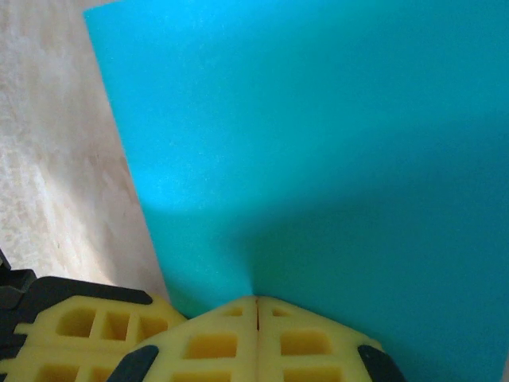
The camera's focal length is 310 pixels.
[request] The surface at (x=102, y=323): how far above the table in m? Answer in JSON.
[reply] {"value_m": 0.031}
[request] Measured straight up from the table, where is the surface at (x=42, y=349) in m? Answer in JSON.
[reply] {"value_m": 0.048}
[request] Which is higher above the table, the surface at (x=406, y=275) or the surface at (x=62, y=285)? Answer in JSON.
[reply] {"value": "surface at (x=62, y=285)"}
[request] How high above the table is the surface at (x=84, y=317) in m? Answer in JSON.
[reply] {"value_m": 0.034}
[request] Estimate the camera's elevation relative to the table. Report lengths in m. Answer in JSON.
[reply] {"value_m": 0.063}
